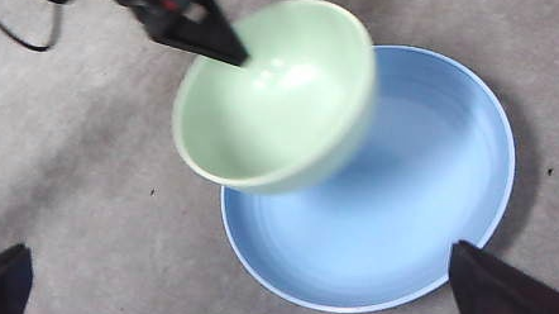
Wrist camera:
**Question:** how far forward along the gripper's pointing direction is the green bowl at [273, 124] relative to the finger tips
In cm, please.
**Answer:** 27 cm

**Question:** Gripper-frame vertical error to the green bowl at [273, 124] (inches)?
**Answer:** down by 3 in

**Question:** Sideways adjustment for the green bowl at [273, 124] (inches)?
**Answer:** right by 1 in

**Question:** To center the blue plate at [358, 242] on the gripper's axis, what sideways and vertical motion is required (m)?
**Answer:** right by 0.08 m, down by 0.14 m

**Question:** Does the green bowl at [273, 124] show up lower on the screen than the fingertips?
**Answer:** no

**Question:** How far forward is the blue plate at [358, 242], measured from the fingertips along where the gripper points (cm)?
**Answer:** 22 cm

